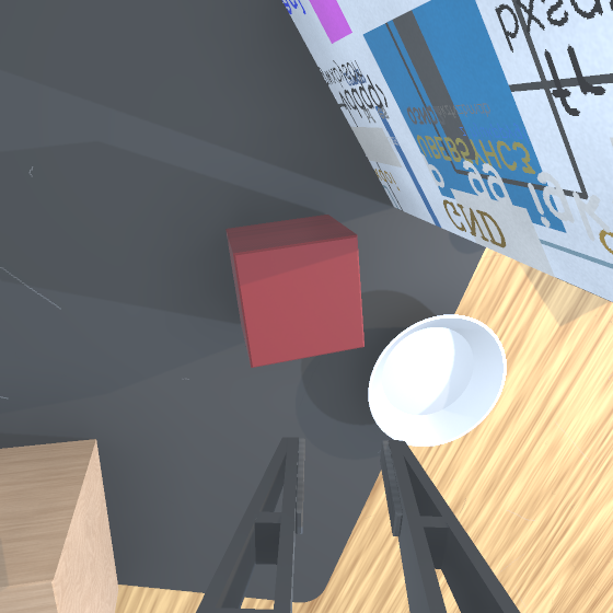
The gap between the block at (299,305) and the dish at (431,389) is 0.9 in.
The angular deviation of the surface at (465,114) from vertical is 0 deg.
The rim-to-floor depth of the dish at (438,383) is 0.4 in.
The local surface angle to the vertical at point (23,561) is 0 deg.
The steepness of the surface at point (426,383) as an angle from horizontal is 0 deg.
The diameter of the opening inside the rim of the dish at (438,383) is 2.5 in.
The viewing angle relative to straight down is 23 deg.
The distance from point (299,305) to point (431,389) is 3.9 in.
